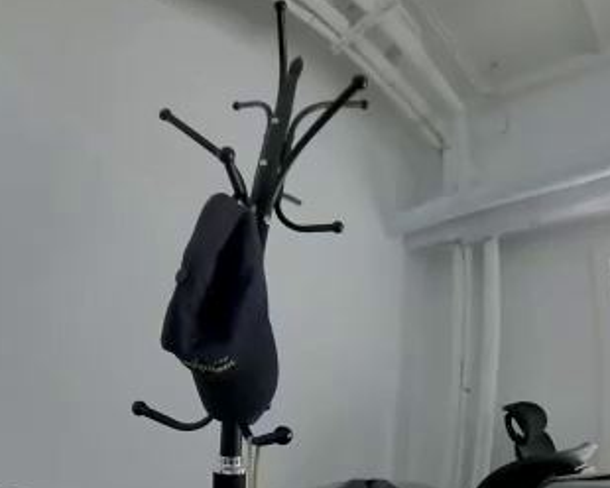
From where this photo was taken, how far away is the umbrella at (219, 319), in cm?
31.3 centimetres.
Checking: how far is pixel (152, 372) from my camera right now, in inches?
33.3 inches.
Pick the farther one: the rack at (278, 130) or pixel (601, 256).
Pixel (601, 256).
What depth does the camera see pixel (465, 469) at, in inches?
43.1 inches.
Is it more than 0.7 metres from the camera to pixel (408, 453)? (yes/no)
Yes.
